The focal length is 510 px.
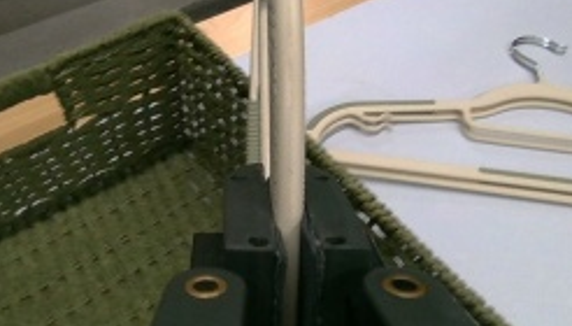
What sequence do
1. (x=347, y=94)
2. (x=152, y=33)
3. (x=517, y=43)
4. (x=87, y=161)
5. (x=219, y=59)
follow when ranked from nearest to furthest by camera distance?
(x=219, y=59) → (x=152, y=33) → (x=87, y=161) → (x=347, y=94) → (x=517, y=43)

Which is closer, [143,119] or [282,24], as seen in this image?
[282,24]

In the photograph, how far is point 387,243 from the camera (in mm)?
232

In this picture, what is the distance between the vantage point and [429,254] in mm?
218

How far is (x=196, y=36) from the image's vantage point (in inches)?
12.02

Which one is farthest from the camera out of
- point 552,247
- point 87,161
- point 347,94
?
point 347,94

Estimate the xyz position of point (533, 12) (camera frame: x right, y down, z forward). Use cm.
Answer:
(26.1, -16.0, 57.7)

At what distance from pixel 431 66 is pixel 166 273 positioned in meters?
0.324

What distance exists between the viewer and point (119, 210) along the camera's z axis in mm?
348

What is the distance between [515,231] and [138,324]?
26.9cm

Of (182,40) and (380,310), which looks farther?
(182,40)

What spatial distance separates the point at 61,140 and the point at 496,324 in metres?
0.268

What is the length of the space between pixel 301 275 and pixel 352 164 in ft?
1.043

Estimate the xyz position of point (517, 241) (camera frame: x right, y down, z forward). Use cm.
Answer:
(16.1, 5.5, 37.5)

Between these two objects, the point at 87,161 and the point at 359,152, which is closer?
the point at 87,161

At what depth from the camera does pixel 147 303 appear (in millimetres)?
307

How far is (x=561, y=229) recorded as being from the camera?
0.386 meters

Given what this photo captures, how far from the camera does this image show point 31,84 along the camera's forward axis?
0.279 m

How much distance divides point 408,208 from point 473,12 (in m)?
0.289

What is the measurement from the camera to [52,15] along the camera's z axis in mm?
1546

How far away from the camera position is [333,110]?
43.5 centimetres

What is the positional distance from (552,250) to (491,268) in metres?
0.050

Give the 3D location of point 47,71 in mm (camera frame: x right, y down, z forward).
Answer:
(-140, -54, 282)
